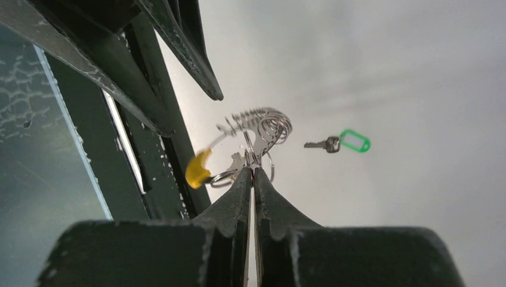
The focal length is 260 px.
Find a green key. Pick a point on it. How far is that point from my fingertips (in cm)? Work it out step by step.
Where the fingertips would meet: at (252, 173), depth ~ 14.9 cm
Green key: at (355, 142), depth ~ 37.3 cm
Ahead = object depth - fingertip depth = 37.3 - 14.9 = 22.4 cm
Right of the fingertips ~ 14.9 cm
Down from the fingertips ~ -2.0 cm
Distance = sqrt(ahead**2 + right**2 + down**2) = sqrt(22.4**2 + 14.9**2 + (-2.0)**2) = 27.0 cm
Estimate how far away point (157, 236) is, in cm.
3.3
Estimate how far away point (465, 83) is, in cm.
35.4
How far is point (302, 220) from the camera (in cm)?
7.6
